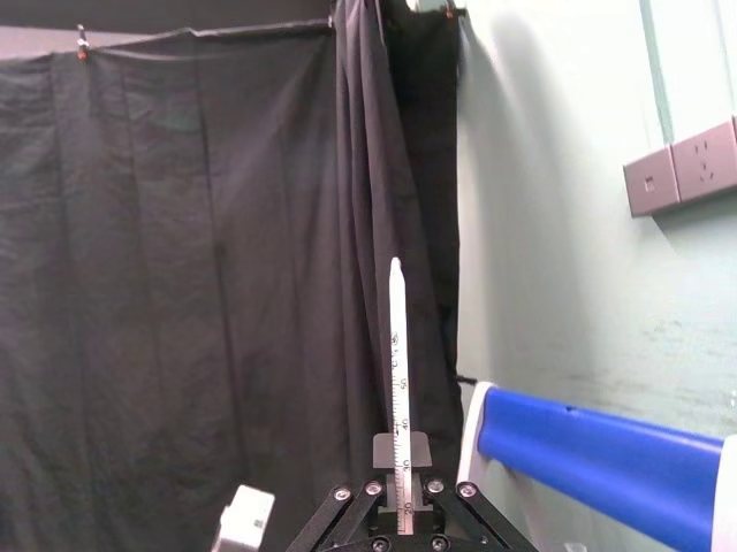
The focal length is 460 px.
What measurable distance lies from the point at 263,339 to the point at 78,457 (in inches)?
21.23

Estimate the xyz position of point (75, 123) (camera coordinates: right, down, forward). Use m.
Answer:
(-0.796, -0.429, 1.202)

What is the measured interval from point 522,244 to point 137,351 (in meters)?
0.992

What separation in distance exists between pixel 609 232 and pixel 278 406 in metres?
0.857

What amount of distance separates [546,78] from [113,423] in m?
1.302

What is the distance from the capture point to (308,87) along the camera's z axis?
1232 mm

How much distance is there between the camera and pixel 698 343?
2.179 feet

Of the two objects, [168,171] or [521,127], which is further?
[168,171]

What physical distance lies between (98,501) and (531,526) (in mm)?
1093

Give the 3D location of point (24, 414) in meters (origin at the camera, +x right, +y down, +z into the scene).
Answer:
(-0.876, 0.331, 1.130)

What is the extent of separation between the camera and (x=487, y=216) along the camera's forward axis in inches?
47.47

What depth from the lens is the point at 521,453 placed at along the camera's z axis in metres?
0.429

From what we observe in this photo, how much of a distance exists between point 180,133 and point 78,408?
75.5 centimetres

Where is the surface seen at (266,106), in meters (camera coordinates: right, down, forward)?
(-0.287, -0.478, 1.217)

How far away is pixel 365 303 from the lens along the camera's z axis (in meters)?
1.001

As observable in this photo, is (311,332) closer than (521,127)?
No

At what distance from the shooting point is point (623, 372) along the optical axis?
80.0 centimetres

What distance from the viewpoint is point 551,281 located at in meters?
0.978

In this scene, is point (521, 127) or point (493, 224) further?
point (493, 224)

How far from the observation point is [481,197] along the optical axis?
122.5cm

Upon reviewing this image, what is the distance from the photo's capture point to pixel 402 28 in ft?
3.923
